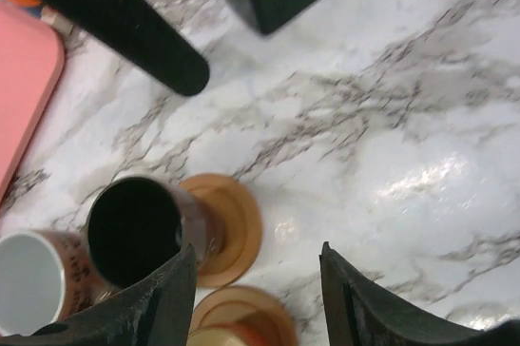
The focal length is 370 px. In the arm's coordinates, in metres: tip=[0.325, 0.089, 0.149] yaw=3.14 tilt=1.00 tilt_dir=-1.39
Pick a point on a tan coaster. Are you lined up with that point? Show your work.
Tan coaster: at (223, 193)
Where the gripper would land, going straight down: (316, 253)
Error right in the image ≈ -0.070 m
Error up in the image ≈ 0.048 m
Image right, in the arm's axes = (cos(yaw), sin(yaw)) = (cos(3.14), sin(3.14)) = (-1.000, 0.002)
Image up, in the arm's axes = (-sin(yaw), cos(yaw)) = (-0.002, -1.000)
Move = error right · image right + error up · image up = -0.070 · (-1.000, 0.002) + 0.048 · (-0.002, -1.000) = (0.070, -0.048) m
Goal = tip + move = (0.325, 0.089) + (0.070, -0.048) = (0.395, 0.041) m
Distance to move = √(0.070² + (-0.048)²) = 0.085 m
Lined up (within 0.02 m)? 0.085 ≥ 0.02, so no
